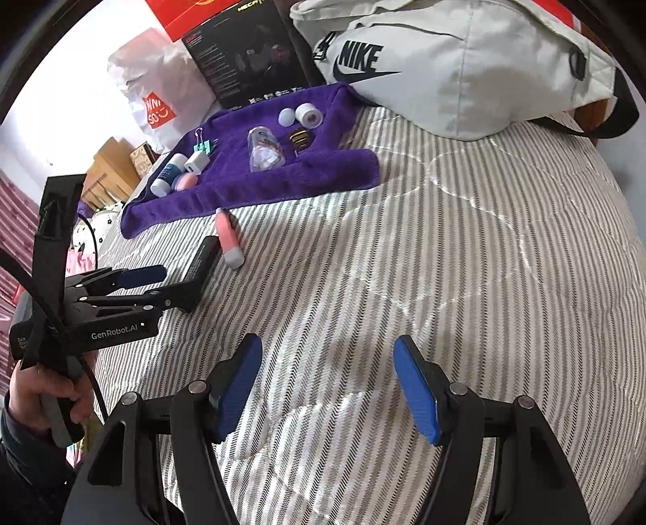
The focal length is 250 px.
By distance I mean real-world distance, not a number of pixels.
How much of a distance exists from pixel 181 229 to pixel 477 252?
316 mm

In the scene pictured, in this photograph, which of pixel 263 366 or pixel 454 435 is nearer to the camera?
pixel 454 435

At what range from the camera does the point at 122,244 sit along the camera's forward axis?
0.326 m

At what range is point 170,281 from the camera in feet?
0.754

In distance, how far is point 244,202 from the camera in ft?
0.780

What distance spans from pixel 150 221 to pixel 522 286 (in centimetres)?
44.5

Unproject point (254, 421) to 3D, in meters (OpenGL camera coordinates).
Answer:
(-0.049, -0.098, -0.140)

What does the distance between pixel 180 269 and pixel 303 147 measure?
188mm

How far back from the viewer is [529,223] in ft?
0.487

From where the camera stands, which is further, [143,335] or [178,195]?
[178,195]

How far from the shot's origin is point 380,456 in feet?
0.367

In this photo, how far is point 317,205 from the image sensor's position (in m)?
0.213

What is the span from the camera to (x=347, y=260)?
179mm

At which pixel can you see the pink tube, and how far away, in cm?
[229,238], 21.3 cm

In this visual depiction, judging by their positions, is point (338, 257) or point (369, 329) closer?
point (369, 329)

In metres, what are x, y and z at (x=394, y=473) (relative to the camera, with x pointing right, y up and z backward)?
(0.037, -0.112, -0.104)

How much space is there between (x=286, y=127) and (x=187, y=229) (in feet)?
0.635

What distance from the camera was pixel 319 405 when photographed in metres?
0.136
